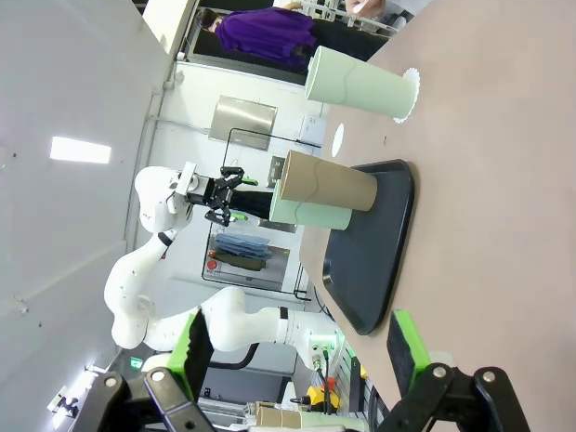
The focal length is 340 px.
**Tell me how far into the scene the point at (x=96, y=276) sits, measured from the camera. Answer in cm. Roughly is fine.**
318 cm.

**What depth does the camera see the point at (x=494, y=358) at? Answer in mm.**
220 mm.

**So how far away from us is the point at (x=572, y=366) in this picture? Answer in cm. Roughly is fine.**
14 cm.

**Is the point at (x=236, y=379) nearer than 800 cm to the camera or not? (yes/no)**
Yes.

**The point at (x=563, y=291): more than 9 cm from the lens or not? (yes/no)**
Yes.

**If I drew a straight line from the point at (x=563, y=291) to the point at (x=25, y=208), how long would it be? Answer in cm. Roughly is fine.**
257 cm.

